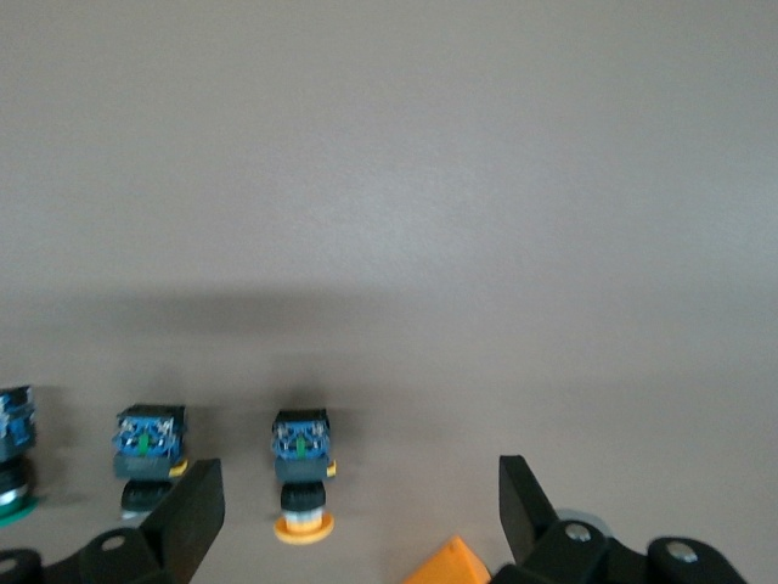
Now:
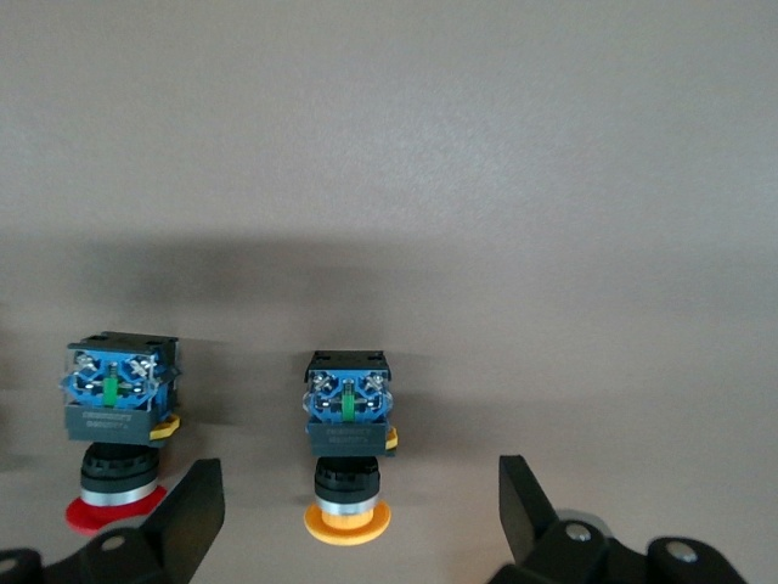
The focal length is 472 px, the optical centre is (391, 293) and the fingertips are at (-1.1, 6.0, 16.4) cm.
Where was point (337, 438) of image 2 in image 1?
[294, 470]
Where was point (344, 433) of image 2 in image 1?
[299, 466]
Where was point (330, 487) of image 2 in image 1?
[290, 502]
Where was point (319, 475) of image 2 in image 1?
[283, 495]
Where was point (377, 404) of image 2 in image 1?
[320, 445]
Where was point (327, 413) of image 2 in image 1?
[287, 453]
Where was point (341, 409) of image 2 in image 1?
[296, 450]
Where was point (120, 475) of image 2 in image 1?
[149, 501]
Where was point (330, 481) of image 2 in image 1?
[290, 498]
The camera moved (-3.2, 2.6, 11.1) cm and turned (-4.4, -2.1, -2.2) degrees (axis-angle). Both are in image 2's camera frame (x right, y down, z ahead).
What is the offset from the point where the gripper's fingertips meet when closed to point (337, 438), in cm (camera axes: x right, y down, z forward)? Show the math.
In image 1: (294, 470)
Lens distortion: small
Corrected for the turn = (294, 470) rotated by (4.4, 2.1, 2.2) degrees = (308, 425)
Shift in x = 308 - 337 = -29 px
Pixels from centre = 308 - 391 = -83 px
Depth = (focal length * move right - pixels from centre * move ahead) / shift = (472 * (-3.2) - (-83) * 11.1) / (-29) = (-1510.4 - (-921.3)) / (-29) = -589.1 / (-29) = 20.3 cm
Right of the camera = (x - centre x) * depth / focal length = (337 - 391) * 20.3 / 472 = -2.3 cm
Down from the camera = (y - centre y) * depth / focal length = (438 - 293) * 20.3 / 472 = 6.2 cm
Offset = (right, down, depth) - fingertips = (-2.3, 6.2, 20.3) - (-1.1, 6.0, 16.4) = (-1.2, 0.2, 3.9) cm
Between the fingers? no
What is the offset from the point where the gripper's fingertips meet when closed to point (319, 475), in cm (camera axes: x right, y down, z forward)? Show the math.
In image 1: (283, 495)
Lens distortion: small, but the parallax is too slight for a reliable depth
Estimated depth ~ 20.5 cm
Right of the camera = (x - centre x) * depth / focal length = (319 - 391) * 20.5 / 472 = -3.1 cm
Down from the camera = (y - centre y) * depth / focal length = (475 - 293) * 20.5 / 472 = 7.9 cm
Offset = (right, down, depth) - fingertips = (-3.1, 7.9, 20.5) - (-1.1, 6.0, 16.4) = (-2.0, 1.9, 4.1) cm
Between the fingers? no
